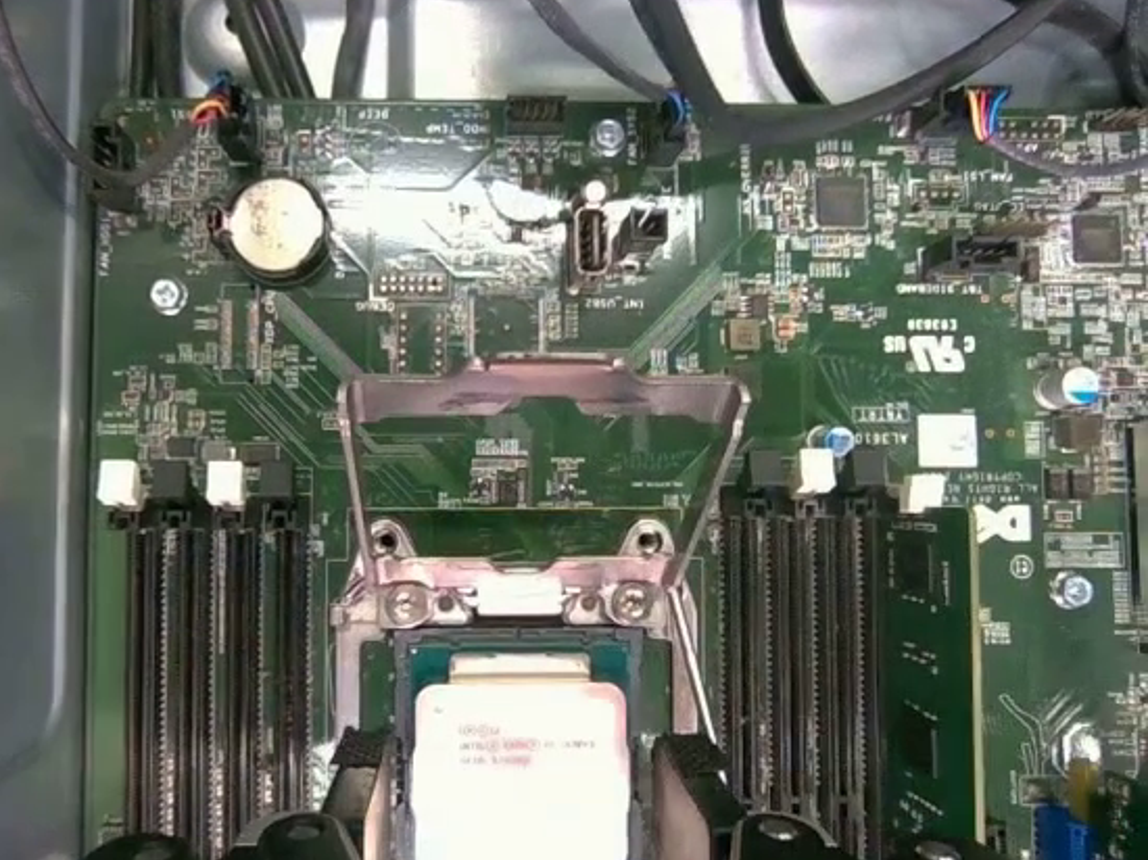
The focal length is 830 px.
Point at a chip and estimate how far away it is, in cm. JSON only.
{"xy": [840, 195], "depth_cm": 18.2}
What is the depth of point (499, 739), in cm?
16.6
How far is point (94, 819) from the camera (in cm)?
17.1
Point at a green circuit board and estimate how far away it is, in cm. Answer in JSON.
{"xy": [802, 278], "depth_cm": 18.1}
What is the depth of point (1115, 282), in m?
0.183
